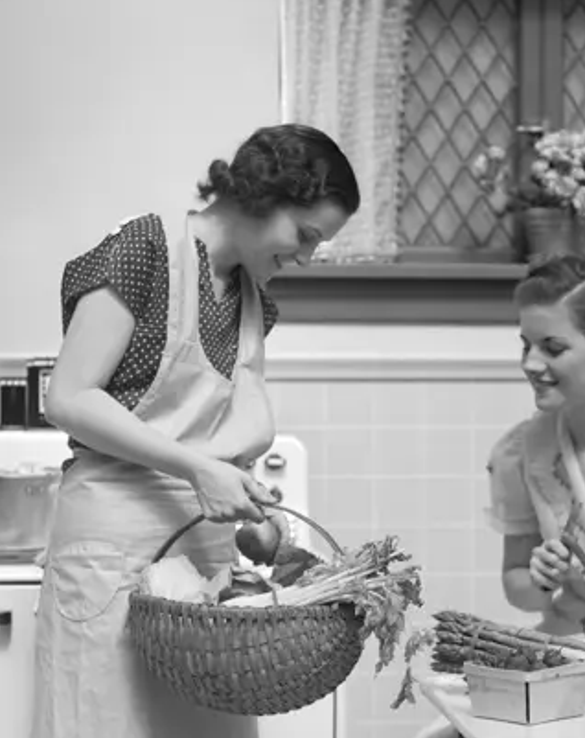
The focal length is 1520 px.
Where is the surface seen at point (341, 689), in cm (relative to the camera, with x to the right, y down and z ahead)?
(9, 57, 268)

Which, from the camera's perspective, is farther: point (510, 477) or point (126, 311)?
point (510, 477)

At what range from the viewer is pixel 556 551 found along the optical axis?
2.39m

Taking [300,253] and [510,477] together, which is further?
[510,477]

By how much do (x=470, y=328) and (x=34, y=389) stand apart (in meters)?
1.06

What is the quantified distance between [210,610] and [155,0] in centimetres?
196

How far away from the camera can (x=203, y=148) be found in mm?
3519

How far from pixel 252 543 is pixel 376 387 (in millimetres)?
1265

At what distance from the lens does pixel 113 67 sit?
3510mm

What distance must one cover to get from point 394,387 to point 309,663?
5.49 ft

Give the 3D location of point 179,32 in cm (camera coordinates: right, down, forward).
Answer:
(-26, -77, 352)

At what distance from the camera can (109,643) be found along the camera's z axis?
2.19m

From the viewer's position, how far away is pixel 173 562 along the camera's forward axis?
2.17 meters

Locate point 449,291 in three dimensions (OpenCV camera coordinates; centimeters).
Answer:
(37, -18, 358)

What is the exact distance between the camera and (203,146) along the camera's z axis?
11.5ft

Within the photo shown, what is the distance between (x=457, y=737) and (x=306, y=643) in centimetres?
48

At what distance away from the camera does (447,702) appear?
81.1 inches

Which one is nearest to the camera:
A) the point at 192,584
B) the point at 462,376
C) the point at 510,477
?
the point at 192,584

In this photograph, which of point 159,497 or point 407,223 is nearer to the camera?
point 159,497

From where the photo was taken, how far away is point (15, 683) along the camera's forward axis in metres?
2.68

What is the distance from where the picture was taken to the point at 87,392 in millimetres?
2123

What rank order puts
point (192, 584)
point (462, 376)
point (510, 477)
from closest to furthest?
1. point (192, 584)
2. point (510, 477)
3. point (462, 376)

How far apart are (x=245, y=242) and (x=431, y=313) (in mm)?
1353
